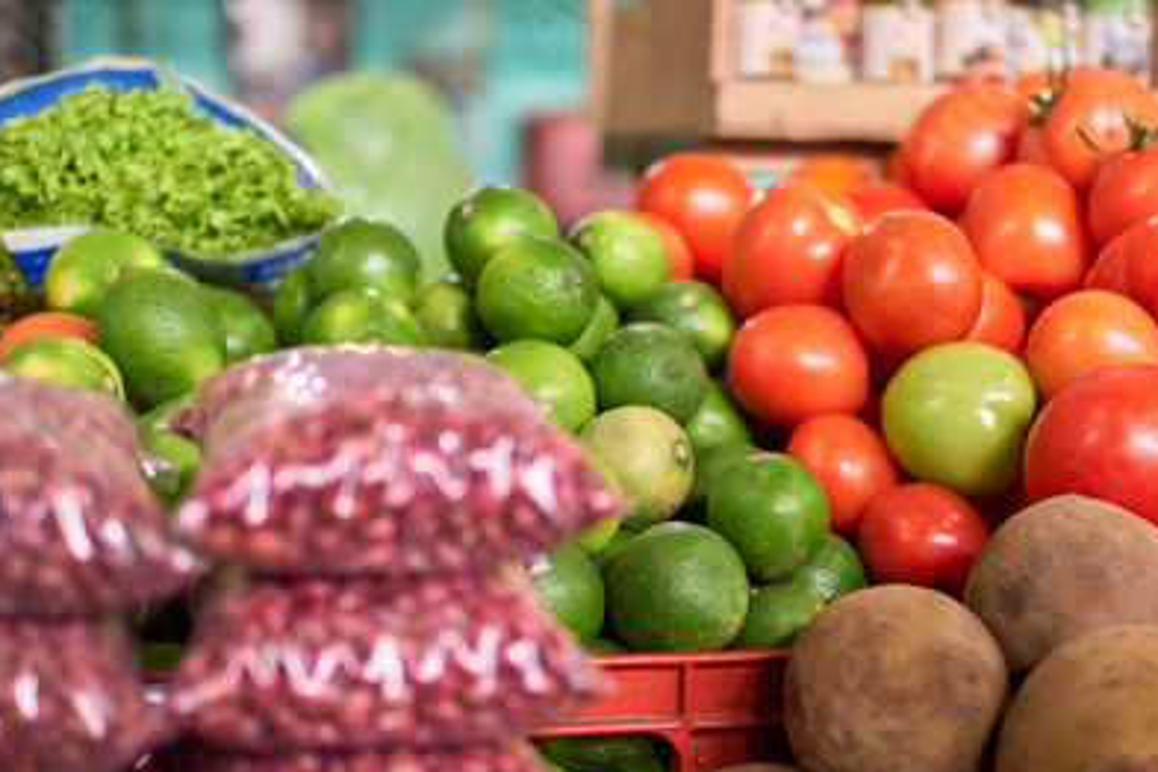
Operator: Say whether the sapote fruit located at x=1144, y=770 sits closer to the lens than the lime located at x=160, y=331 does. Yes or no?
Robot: Yes.
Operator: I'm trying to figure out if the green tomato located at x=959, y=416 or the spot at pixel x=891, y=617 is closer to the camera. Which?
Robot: The spot at pixel x=891, y=617.
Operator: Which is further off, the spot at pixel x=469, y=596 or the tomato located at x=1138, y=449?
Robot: The tomato located at x=1138, y=449.
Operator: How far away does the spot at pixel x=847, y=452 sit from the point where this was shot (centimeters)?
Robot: 80.9 centimeters.
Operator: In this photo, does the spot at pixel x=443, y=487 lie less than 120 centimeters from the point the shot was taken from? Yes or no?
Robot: Yes.
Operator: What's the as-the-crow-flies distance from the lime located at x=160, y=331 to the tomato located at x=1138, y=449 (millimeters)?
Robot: 387 millimeters.
